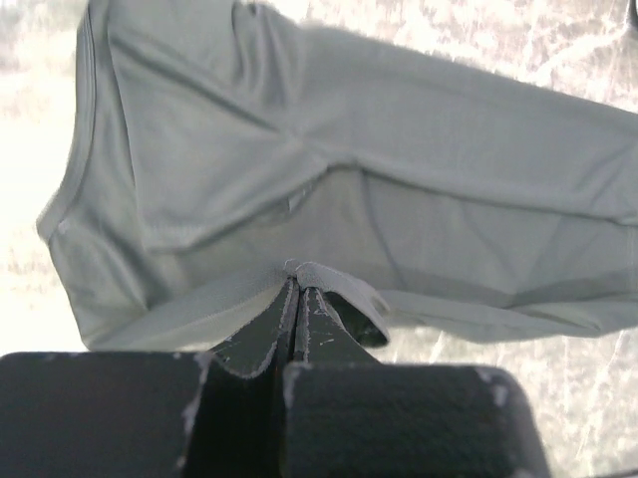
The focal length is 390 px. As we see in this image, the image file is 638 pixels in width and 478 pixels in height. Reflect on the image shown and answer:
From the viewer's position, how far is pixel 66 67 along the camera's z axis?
263 millimetres

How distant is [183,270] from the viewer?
290 mm

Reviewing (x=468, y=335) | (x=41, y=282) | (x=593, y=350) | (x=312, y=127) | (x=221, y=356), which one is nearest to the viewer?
(x=221, y=356)

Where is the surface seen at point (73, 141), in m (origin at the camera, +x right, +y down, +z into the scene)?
(-0.168, -0.069, 0.266)

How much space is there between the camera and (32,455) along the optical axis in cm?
2.9

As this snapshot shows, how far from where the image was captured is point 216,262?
298 millimetres

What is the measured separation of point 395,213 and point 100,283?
0.239 meters

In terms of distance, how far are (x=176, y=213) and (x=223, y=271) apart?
2.18 inches

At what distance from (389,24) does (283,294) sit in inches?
12.09

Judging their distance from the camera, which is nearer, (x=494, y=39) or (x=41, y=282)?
(x=41, y=282)

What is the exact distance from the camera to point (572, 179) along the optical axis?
0.410 meters

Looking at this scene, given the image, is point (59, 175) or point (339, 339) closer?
point (339, 339)

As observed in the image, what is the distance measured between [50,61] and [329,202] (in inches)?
8.66

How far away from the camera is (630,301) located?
420mm

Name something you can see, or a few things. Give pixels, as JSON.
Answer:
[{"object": "cloth", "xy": [310, 272]}]

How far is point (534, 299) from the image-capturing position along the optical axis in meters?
0.397

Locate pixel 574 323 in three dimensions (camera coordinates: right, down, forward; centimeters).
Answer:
(25.8, 8.2, 38.8)

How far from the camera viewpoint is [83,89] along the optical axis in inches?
10.50
